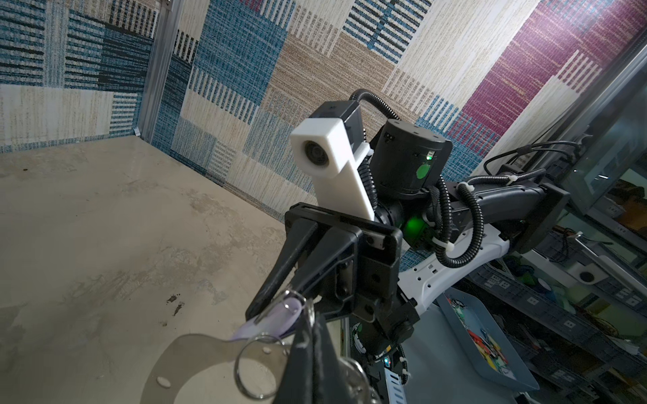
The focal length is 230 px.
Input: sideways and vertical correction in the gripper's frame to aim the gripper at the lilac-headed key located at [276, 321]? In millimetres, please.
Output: 20 to the left; 28 down
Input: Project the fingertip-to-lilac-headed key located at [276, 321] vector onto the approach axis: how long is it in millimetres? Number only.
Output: 21
